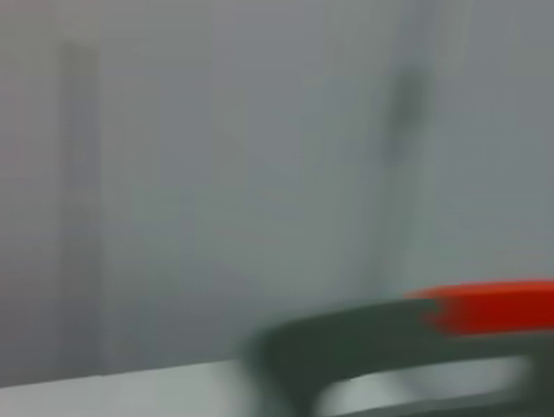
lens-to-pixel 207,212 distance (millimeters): 835
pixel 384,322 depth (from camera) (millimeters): 465
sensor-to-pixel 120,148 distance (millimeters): 795
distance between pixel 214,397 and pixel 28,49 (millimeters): 269
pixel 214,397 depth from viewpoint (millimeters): 716
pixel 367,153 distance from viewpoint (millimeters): 839
